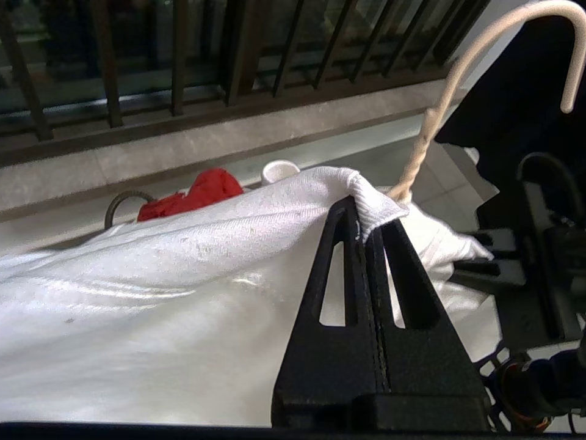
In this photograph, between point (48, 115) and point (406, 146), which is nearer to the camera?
point (48, 115)

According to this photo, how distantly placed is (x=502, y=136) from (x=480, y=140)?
5.3 cm

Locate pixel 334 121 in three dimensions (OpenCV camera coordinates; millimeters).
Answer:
(121, -285, 1143)

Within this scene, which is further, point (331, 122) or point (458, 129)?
point (331, 122)

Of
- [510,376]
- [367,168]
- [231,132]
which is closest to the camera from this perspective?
[510,376]

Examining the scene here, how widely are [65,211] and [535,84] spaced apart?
3.215ft

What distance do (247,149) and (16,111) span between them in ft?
1.530

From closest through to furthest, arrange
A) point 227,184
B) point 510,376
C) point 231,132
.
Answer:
1. point 510,376
2. point 227,184
3. point 231,132

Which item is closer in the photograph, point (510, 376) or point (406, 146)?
point (510, 376)

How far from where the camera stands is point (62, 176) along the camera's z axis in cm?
86.2

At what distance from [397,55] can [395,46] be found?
0.026 metres

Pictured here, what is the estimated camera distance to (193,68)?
3.006ft

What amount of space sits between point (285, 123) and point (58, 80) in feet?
1.705

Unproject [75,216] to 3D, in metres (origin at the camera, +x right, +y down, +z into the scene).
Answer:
(-0.492, -0.008, 0.940)

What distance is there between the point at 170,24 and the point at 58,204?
1.398ft

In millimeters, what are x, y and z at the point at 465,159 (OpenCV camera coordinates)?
(703, -248, 1565)

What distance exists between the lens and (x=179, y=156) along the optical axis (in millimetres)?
946

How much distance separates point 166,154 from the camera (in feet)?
3.090

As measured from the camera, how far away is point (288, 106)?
1092mm

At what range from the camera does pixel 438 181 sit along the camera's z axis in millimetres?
1552

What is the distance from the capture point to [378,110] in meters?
1.221

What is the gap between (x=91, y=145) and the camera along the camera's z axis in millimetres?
902

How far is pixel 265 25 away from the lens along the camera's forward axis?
0.861 meters
